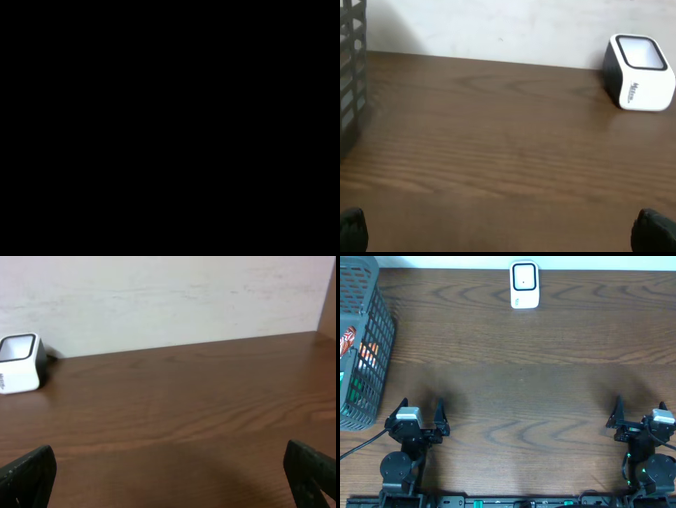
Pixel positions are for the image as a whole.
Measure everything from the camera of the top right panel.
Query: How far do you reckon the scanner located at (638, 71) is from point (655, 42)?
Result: Looks like 9 cm.
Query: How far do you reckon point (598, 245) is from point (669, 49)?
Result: Looks like 47 cm.
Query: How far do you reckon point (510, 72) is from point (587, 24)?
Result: Looks like 17 cm.
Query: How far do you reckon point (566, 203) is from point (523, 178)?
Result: Looks like 5 cm.
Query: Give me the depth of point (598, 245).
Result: Point (598, 245) sits about 29 cm away.
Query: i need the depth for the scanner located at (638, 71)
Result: I'd estimate 47 cm.
